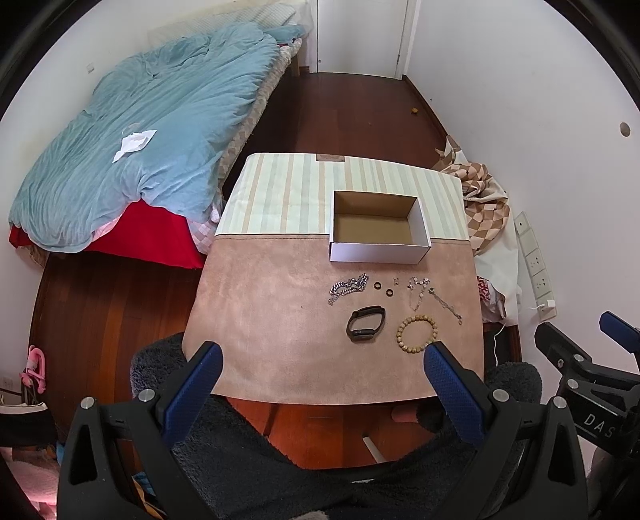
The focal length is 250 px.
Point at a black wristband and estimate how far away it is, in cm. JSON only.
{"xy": [361, 335], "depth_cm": 40.6}
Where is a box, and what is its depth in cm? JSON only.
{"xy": [381, 228], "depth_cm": 50.3}
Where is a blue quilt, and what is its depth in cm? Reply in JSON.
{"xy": [192, 89], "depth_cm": 60.3}
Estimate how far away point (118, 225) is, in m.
0.567
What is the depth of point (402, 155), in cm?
128.1
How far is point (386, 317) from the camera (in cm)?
42.6
